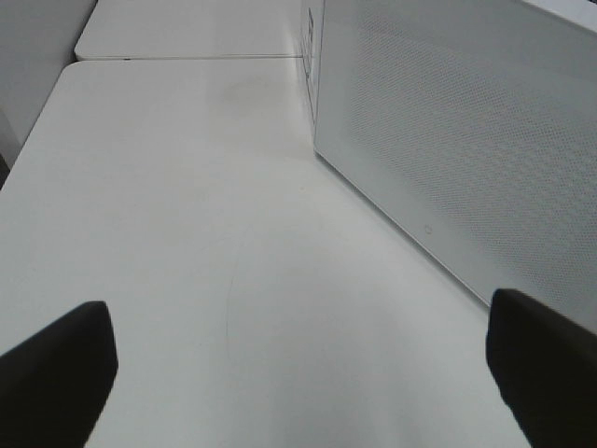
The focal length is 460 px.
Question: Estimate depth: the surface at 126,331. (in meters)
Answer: 0.400

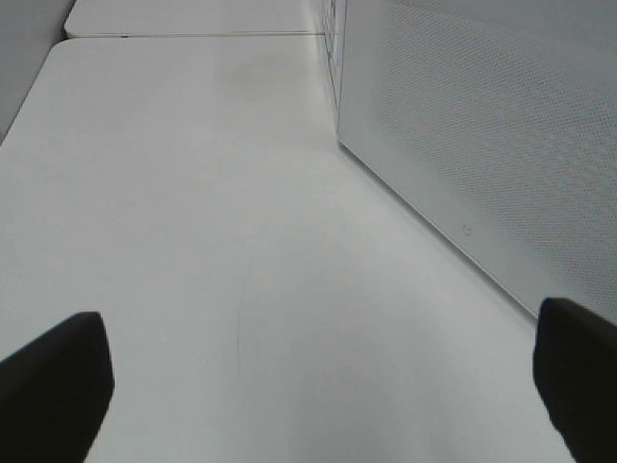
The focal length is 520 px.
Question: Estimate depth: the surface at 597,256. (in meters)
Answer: 0.337

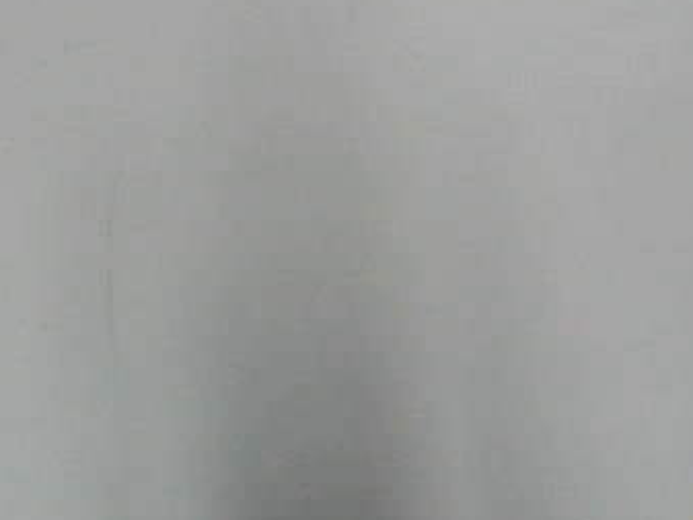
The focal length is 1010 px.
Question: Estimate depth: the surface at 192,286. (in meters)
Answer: 0.351

